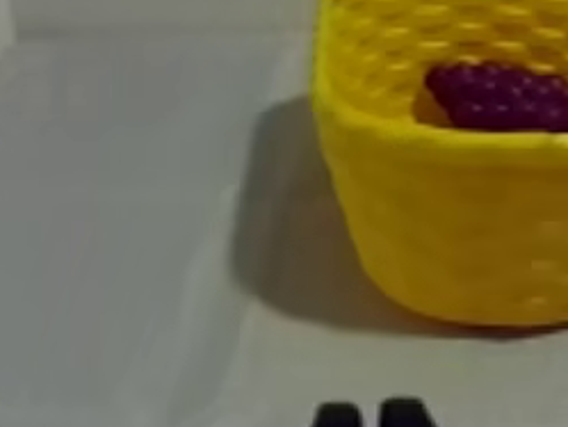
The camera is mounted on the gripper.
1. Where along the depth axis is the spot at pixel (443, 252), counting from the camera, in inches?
It's 14.1 inches away.
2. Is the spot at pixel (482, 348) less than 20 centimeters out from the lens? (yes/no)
No
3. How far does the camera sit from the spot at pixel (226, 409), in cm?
37.1 centimeters from the camera.
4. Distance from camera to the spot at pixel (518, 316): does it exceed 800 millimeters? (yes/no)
No
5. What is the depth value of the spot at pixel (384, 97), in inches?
20.8 inches, roughly.
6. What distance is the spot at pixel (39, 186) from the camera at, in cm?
The depth is 54.2 centimeters.
